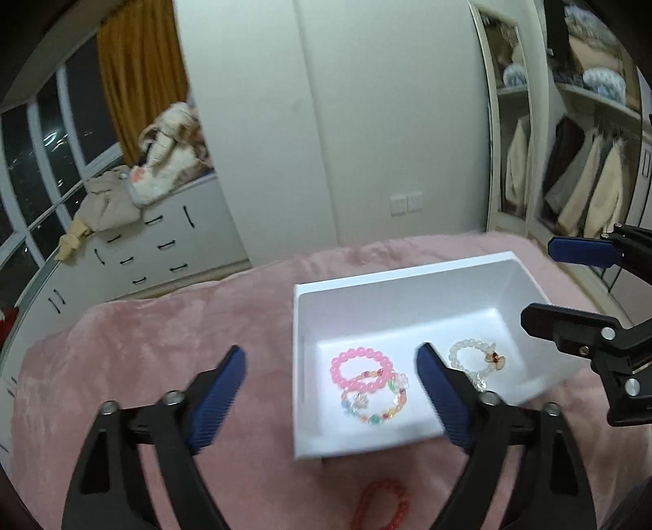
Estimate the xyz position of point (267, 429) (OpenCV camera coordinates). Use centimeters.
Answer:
(-7.3, 17.6, 25.4)

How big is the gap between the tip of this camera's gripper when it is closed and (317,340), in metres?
0.205

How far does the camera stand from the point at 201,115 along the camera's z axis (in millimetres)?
613

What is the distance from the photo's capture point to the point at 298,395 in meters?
0.194

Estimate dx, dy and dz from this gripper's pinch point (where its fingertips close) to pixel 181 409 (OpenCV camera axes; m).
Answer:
(-0.049, 0.009, -0.065)

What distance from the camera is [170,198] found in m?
1.055

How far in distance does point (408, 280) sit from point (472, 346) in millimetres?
138

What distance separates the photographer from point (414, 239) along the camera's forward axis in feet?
1.533

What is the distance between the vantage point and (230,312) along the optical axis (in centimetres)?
40.1

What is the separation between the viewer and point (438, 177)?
3.444 ft

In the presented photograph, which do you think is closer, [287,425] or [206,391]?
[206,391]

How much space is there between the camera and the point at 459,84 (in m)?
0.735

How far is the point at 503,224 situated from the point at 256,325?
6.171ft

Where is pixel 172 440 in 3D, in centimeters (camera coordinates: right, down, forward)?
(-4.5, 4.6, 5.1)

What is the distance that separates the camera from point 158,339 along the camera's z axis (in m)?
0.372

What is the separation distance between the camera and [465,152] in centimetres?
96.5

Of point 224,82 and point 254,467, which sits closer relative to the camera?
point 254,467

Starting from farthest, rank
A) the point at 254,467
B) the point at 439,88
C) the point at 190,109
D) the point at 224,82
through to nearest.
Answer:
the point at 190,109, the point at 439,88, the point at 224,82, the point at 254,467

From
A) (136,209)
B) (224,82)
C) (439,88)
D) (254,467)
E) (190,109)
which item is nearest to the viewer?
(254,467)

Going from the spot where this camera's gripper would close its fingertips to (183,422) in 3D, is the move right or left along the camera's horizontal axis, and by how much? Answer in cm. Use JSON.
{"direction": "left", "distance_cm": 4.7}

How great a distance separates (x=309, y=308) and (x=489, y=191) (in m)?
1.217

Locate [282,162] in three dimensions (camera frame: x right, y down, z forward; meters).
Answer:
(-0.160, -0.414, 0.793)

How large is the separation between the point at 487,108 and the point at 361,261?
1.129 meters

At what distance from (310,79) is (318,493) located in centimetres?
108.0

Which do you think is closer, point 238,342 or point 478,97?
point 238,342

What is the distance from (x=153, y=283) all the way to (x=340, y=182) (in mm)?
1330

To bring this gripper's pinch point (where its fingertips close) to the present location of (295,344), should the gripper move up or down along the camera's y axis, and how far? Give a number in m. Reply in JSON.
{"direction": "down", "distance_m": 0.024}
